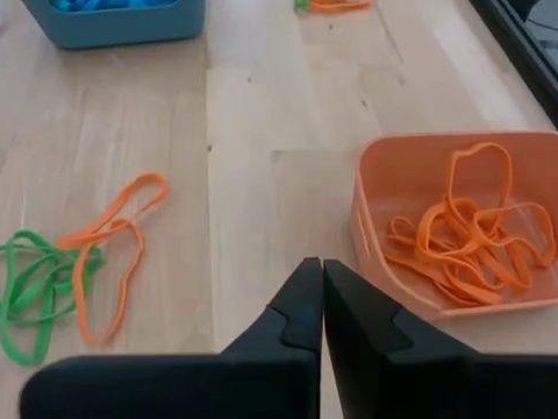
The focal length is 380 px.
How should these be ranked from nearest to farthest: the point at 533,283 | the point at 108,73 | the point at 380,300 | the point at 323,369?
1. the point at 380,300
2. the point at 323,369
3. the point at 533,283
4. the point at 108,73

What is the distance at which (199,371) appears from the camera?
0.113 feet

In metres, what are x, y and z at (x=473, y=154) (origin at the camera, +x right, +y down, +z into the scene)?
(0.123, -0.035, 0.234)

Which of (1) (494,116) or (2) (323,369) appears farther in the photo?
(1) (494,116)

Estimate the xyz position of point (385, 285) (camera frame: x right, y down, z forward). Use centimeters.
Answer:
(5.4, 3.9, 19.0)

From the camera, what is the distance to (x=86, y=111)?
0.965 feet

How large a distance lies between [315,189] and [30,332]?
19.1cm

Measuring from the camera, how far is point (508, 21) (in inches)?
14.75

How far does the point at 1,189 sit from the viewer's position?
0.252 m

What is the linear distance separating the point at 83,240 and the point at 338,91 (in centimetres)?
23.1

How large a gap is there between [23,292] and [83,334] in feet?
0.139

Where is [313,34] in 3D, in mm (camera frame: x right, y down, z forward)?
(34, -173, 371)

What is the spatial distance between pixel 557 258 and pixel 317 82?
0.743 ft

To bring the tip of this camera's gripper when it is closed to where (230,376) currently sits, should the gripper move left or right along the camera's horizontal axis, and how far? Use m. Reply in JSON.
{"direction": "left", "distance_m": 0.017}

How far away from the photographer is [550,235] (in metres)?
0.246

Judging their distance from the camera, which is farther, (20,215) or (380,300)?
(20,215)

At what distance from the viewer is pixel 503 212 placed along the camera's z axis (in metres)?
0.244

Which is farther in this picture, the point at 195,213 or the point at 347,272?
the point at 195,213

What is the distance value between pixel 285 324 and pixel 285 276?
0.546ft

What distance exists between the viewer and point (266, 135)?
294 millimetres

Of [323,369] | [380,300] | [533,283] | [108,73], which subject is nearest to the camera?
[380,300]

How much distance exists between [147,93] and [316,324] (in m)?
0.290

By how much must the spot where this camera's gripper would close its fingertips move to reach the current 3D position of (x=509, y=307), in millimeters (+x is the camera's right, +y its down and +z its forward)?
(104, 31, 78)

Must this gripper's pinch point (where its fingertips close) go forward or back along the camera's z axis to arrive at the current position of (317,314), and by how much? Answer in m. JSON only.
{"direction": "back", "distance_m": 0.037}

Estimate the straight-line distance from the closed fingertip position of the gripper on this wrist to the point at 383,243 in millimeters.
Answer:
144

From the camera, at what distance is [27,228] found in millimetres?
238

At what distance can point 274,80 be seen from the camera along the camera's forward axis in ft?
1.080
